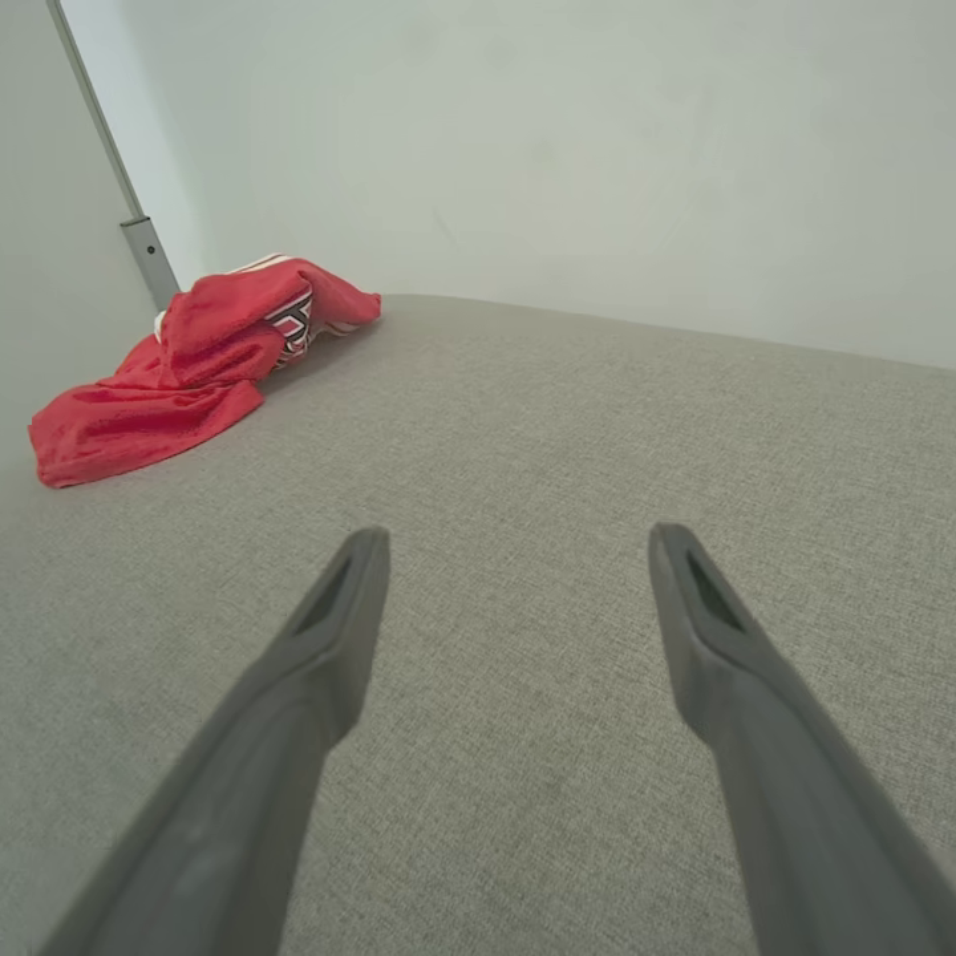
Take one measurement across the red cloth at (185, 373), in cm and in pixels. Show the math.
Real size ≈ 21.7 cm
Endpoints: (41, 480), (325, 271)
Apparent size = √((325 − 41)² + (480 − 271)²) = 353 px
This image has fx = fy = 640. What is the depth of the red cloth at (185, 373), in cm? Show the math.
Distance from the camera = focal length × real size / apparent size = 640 × 21.7 / 353 = 39.3 cm
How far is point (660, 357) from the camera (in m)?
0.405
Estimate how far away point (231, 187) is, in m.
0.939
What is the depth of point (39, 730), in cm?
24.6
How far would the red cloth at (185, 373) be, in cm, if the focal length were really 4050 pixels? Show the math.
Distance from the camera = focal length × real size / apparent size = 4050 × 21.7 / 353 = 249.0 cm
